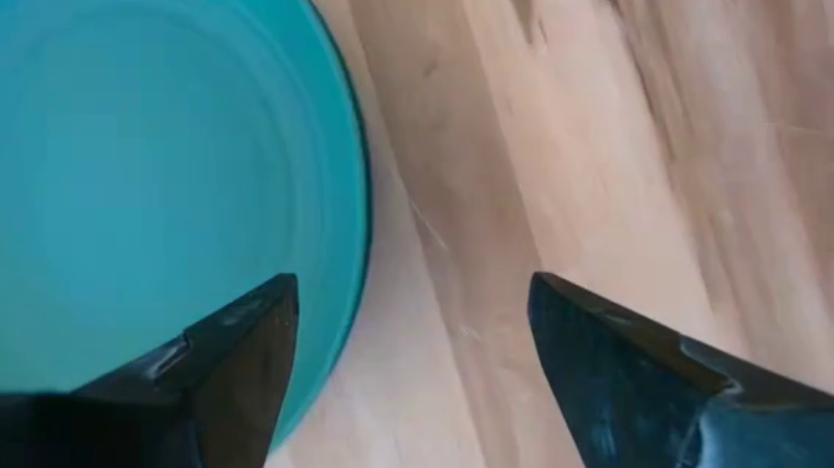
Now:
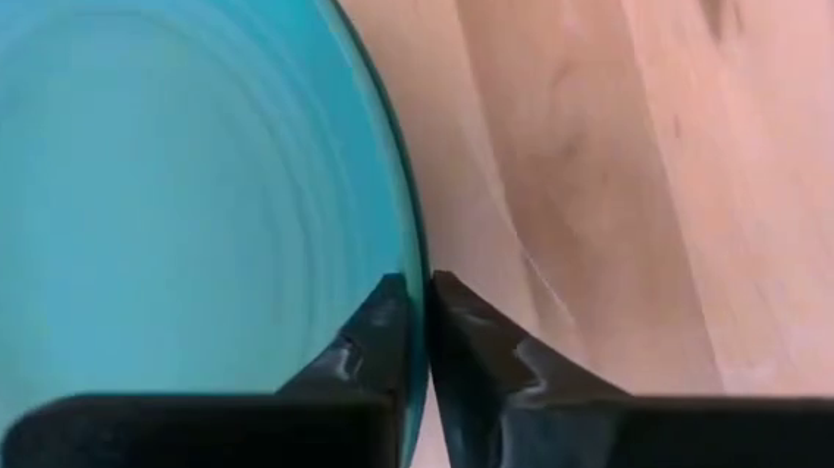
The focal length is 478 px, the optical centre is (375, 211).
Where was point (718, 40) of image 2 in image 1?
[532, 46]
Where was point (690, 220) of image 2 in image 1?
[522, 173]
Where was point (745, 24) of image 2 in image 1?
[547, 36]
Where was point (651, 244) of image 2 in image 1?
[497, 192]
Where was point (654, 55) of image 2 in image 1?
[492, 57]
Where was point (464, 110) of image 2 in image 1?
[365, 100]
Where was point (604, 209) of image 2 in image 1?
[465, 168]
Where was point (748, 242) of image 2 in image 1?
[558, 186]
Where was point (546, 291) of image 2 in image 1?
[429, 232]
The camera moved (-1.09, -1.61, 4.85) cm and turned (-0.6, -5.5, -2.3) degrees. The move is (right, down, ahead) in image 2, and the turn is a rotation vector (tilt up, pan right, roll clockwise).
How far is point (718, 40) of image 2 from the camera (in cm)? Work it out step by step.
Same point in image 1: (532, 46)
Lens distortion: small
Without the rotation = (532, 46) rotated by (0.6, 5.5, 2.3) degrees = (592, 42)
Shift in x = 592 - 718 = -126 px
Pixels from centre = 592 - 375 = 217 px
Depth = (focal length × move right - pixels from centre × move ahead) / shift = (478 × (-1.09) - 217 × 4.85) / (-126) = (-521.02 - 1052.45) / (-126) = -1573.47 / (-126) = 12.5 cm
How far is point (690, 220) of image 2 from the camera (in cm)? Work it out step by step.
Same point in image 1: (522, 173)
Lens distortion: small
Without the rotation = (522, 173) rotated by (0.6, 5.5, 2.3) degrees = (576, 174)
Shift in x = 576 - 690 = -114 px
Pixels from centre = 576 - 375 = 201 px
Depth = (focal length × move right - pixels from centre × move ahead) / shift = (478 × (-1.09) - 201 × 4.85) / (-114) = (-521.02 - 974.85) / (-114) = -1495.87 / (-114) = 13.1 cm
